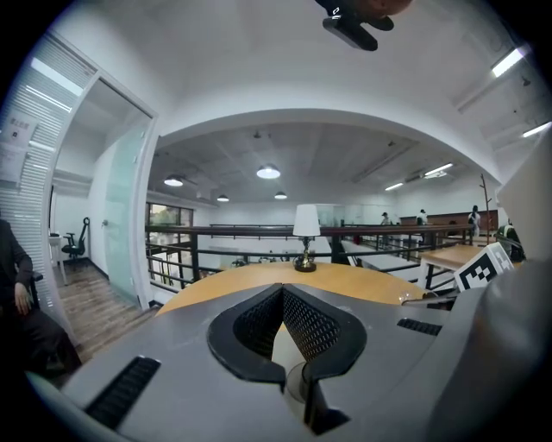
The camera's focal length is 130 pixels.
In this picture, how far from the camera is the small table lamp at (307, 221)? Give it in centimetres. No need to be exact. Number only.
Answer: 69
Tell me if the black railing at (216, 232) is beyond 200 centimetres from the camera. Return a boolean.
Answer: False
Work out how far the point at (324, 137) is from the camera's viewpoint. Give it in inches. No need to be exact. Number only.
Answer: 119
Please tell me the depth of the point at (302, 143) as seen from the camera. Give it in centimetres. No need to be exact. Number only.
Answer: 333
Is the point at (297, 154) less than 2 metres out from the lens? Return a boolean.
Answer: False
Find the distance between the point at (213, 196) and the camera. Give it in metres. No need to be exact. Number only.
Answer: 5.60
